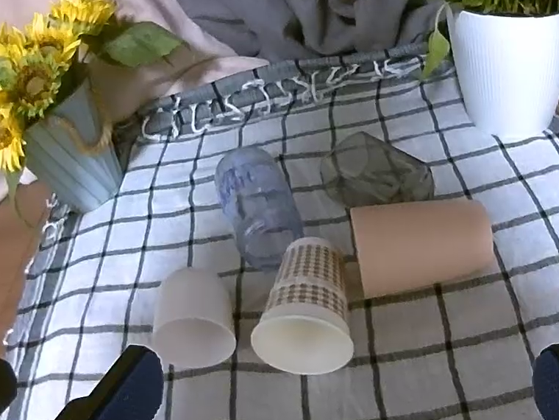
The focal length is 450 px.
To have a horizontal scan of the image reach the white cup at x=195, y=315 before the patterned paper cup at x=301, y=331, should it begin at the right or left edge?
left
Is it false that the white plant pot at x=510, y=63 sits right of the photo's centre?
no
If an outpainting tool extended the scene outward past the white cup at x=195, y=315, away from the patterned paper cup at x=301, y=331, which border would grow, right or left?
left
